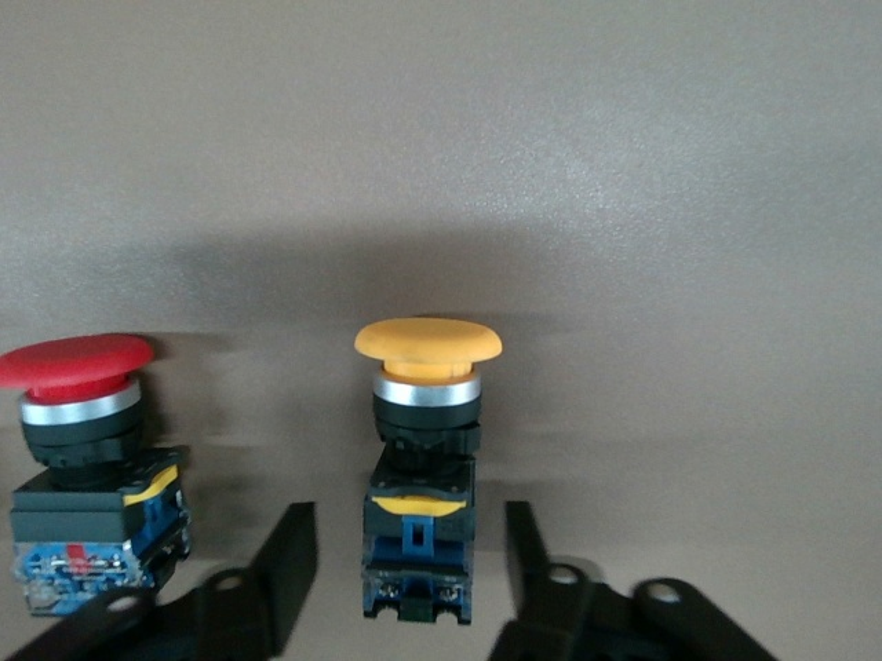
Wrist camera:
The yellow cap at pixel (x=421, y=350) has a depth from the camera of 13.8cm.
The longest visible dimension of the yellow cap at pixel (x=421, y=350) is 3.8cm.
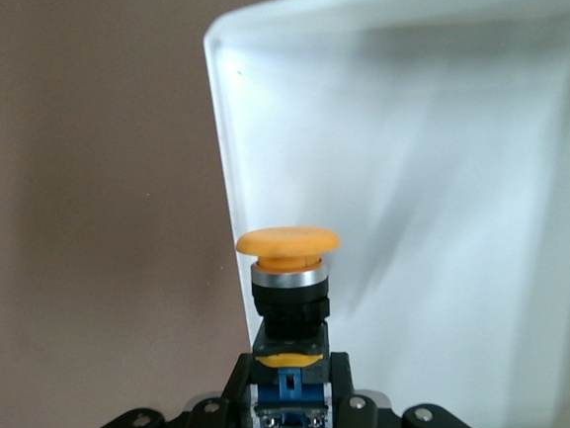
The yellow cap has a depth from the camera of 13.8cm.
